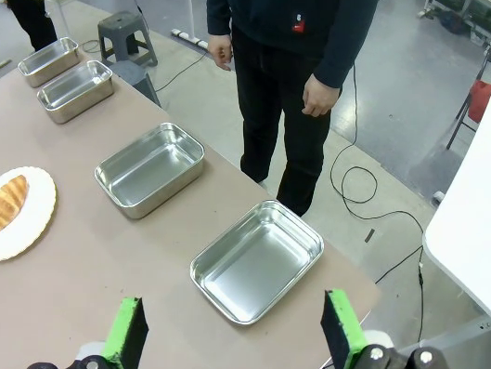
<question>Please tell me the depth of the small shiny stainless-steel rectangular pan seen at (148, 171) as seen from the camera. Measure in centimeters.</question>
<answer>The depth is 64.1 centimeters.</answer>
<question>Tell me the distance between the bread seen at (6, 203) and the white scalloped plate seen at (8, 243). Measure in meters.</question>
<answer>It comes to 0.081 meters.</answer>
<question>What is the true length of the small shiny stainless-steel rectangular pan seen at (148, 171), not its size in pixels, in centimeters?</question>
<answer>About 19.0 centimeters, I think.</answer>
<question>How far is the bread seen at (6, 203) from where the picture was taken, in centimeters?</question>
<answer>Estimated at 57.8 centimeters.</answer>
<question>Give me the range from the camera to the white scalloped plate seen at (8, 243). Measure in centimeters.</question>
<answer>Roughly 55.9 centimeters from the viewpoint.</answer>
